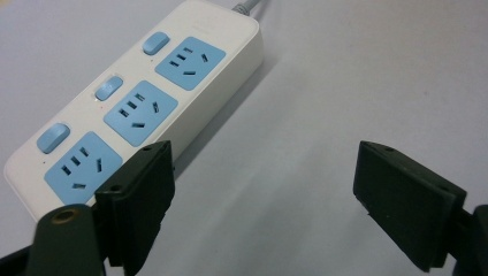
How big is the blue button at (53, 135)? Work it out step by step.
True size ≈ 1.8 cm
Edges: (40, 149), (64, 125)
Size in the image = √((64 − 40)² + (149 − 125)²) = 34 px
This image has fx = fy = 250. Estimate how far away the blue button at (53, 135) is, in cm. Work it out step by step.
Depth = focal length × true size ÷ size in the image = 250 × 1.8 ÷ 34 = 13.2 cm
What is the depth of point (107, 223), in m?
0.065
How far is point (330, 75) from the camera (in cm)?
17.0
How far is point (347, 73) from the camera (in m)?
0.169
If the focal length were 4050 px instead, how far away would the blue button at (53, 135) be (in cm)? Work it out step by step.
Depth = focal length × true size ÷ size in the image = 4050 × 1.8 ÷ 34 = 214.4 cm
